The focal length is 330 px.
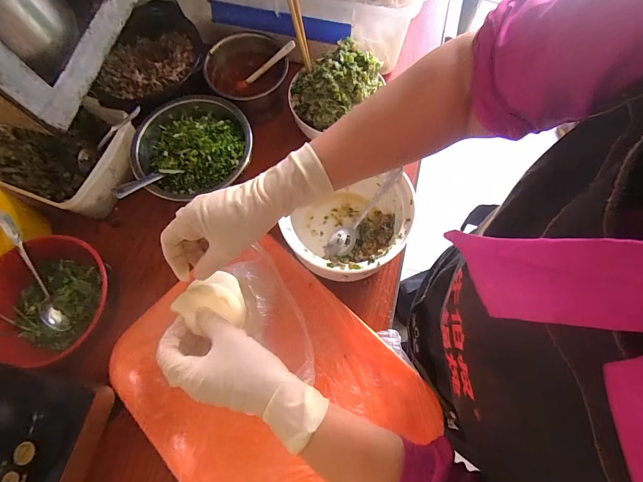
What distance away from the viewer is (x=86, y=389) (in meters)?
0.428

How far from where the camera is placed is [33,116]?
275 mm

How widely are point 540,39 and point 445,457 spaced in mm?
329

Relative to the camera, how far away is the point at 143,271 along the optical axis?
20.41 inches

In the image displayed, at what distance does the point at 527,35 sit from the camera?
0.226m

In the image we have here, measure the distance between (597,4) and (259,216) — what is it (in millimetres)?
276

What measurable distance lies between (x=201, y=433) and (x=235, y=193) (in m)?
0.325

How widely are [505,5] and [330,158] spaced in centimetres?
17.6

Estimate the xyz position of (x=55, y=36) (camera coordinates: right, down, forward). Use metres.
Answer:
(-0.254, -0.195, 0.311)

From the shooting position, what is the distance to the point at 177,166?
475 millimetres

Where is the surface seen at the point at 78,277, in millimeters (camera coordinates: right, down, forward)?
(-356, 53, 478)

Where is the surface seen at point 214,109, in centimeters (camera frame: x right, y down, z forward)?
(-17.0, -20.9, 51.8)

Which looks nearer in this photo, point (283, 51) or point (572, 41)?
point (572, 41)

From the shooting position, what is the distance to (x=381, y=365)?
435mm

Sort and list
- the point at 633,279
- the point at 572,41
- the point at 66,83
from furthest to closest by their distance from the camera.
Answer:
the point at 66,83
the point at 572,41
the point at 633,279

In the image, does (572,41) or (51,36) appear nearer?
(572,41)

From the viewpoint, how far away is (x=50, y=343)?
0.449m

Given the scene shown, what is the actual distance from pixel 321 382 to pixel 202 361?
0.190m

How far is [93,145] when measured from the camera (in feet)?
1.804

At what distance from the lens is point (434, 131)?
0.299 metres

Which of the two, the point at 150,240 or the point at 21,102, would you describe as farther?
the point at 150,240

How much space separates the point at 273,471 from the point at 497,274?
38.7cm

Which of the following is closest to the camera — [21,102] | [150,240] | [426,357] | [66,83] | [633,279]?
[633,279]
